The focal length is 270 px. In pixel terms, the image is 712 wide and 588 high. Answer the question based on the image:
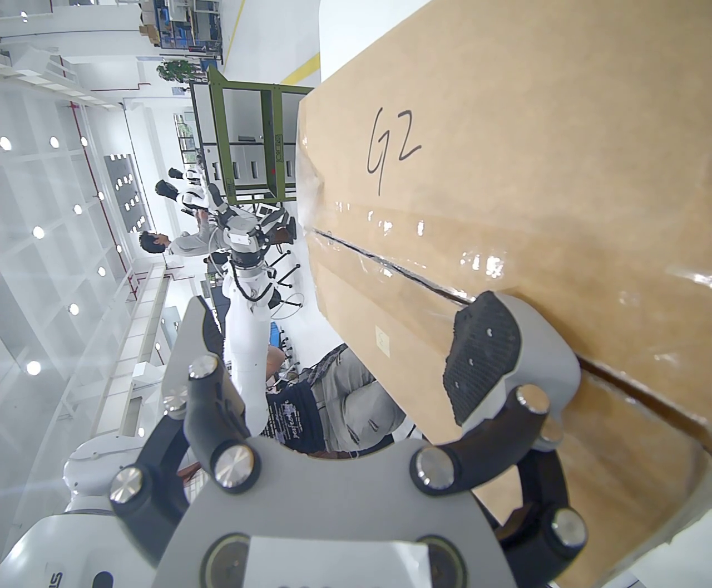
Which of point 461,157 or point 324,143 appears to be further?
point 324,143

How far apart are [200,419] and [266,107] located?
1827 millimetres

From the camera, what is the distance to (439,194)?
11.3 cm

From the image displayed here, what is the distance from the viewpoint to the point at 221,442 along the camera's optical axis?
0.206 ft

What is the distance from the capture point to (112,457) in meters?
0.438

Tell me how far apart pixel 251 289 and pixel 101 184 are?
7887 mm

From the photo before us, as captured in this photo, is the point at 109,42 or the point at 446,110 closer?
the point at 446,110

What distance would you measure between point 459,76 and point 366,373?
3.295 ft

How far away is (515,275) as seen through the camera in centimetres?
9.0

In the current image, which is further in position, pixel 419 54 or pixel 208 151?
pixel 208 151

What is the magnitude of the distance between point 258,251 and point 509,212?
1.657 feet

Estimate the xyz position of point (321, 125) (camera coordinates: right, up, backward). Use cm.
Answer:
(-2.0, 12.5, -20.4)

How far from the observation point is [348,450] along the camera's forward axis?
1010mm

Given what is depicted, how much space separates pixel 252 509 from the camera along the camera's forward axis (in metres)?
0.052

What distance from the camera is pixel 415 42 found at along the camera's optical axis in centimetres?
10.4

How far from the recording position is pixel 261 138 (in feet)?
5.786

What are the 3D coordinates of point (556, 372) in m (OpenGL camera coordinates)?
(0.057, -0.024, -0.068)

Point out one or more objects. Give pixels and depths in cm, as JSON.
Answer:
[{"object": "rectangular brown cardboard box", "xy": [500, 140], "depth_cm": 8.3}]
